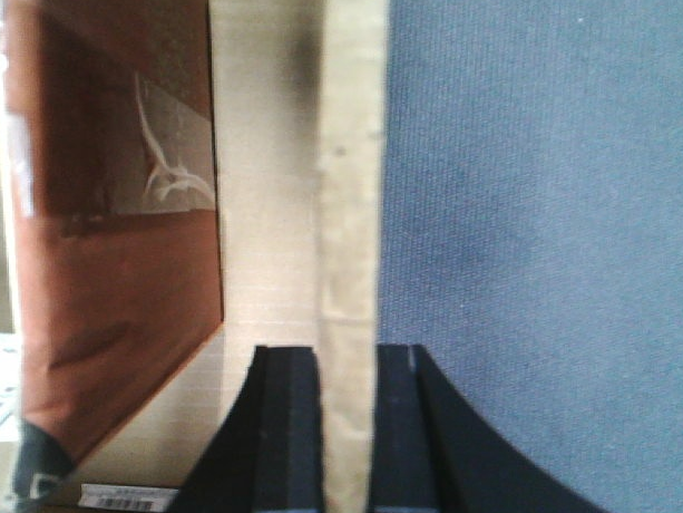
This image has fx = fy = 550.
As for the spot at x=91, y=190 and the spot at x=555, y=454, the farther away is the spot at x=555, y=454.
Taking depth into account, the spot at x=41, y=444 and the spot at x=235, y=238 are 15.5cm apart.
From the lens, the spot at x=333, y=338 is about 7.7cm away.
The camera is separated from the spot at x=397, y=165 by 24.8cm.
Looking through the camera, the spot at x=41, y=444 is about 9.9cm away.
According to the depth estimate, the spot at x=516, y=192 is 25.1cm from the camera.
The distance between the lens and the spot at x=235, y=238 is 24.8cm.
